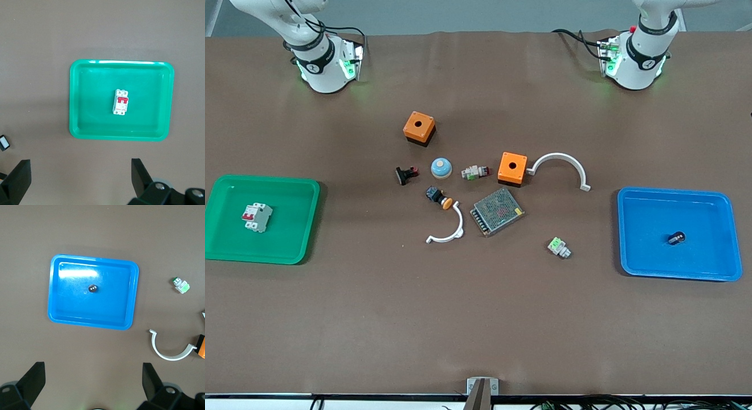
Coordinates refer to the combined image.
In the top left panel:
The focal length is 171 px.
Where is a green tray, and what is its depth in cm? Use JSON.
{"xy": [82, 104], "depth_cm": 58.9}
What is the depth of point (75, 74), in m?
0.557
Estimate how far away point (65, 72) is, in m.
0.575
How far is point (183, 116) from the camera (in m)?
0.584
